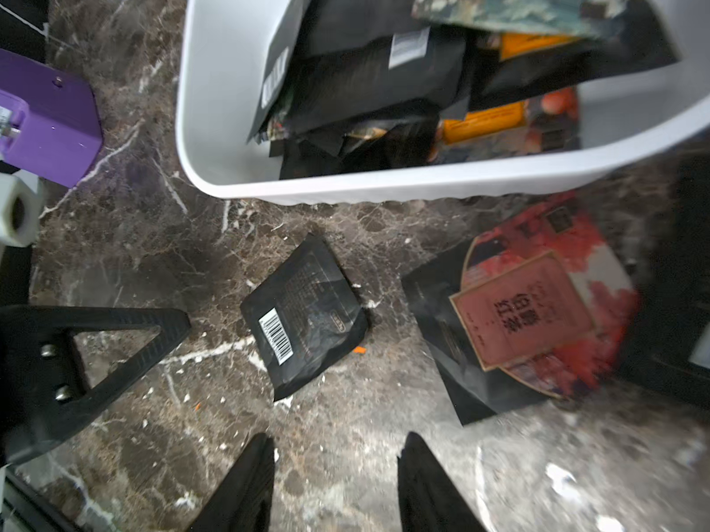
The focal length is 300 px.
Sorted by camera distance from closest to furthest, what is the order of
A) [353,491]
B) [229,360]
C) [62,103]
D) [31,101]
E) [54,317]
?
1. [54,317]
2. [353,491]
3. [229,360]
4. [31,101]
5. [62,103]

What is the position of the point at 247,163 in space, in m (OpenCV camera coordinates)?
(-0.076, -0.066, 0.204)

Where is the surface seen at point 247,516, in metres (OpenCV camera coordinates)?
(-0.024, 0.052, 0.063)

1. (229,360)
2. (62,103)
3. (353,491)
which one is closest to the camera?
(353,491)

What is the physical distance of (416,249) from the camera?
179 mm

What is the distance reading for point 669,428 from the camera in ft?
0.427

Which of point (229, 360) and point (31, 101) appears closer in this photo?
point (229, 360)

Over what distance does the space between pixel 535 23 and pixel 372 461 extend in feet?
0.704

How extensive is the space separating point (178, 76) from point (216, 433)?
12.47 inches

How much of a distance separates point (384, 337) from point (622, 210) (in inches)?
4.92

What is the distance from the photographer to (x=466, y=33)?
12.9cm

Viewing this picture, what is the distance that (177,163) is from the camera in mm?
280

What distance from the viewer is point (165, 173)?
11.29 inches

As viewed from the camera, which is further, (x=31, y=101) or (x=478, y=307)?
(x=31, y=101)

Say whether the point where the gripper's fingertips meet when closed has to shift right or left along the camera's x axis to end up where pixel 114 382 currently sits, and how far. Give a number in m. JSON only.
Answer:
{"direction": "left", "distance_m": 0.117}

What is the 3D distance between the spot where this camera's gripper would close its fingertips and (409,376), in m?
0.090

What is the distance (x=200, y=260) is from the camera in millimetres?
255

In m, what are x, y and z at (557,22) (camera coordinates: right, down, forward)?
(0.078, -0.088, 0.126)

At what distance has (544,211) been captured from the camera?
15.4 cm

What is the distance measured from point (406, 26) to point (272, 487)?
173 millimetres

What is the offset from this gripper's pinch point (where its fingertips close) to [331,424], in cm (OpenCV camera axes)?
(-0.9, 4.4, 9.8)

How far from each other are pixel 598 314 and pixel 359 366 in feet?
0.399

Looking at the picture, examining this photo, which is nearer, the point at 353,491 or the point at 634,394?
the point at 634,394

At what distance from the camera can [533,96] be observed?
0.140m

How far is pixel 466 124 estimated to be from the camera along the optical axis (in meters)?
0.158

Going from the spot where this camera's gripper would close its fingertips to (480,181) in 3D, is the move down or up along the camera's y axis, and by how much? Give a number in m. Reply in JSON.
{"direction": "up", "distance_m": 0.079}

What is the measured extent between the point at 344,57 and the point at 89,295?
0.386m
